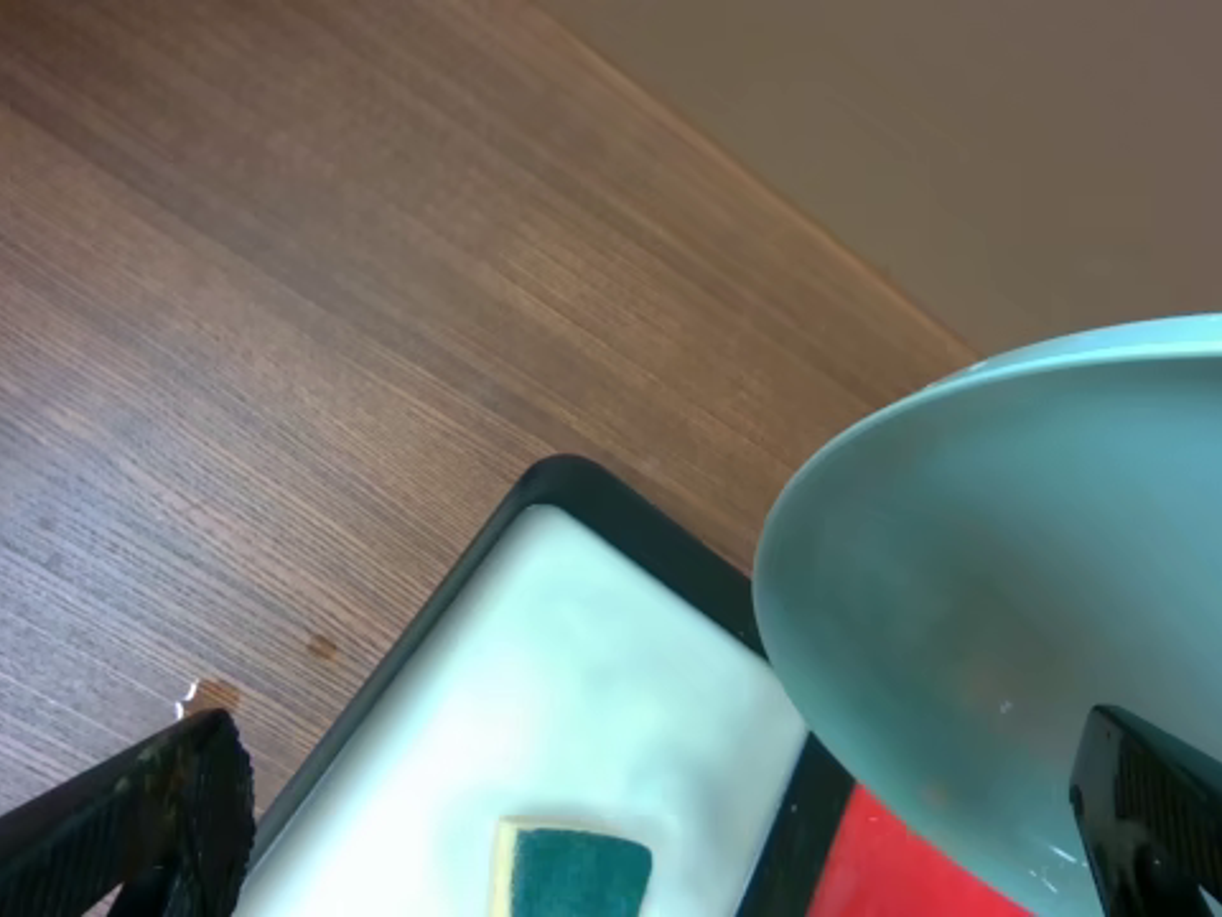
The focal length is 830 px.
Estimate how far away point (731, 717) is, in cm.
37.0
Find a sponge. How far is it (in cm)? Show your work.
Position in the image: (574, 869)
Opposite edges: (495, 867), (653, 867)
Apparent size = 653 - 495 = 158 px
True size ~ 5.7 cm
Depth = focal length * true size / apparent size = 830 * 5.7 / 158 = 29.9 cm
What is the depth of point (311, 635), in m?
0.316
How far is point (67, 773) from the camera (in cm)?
26.7
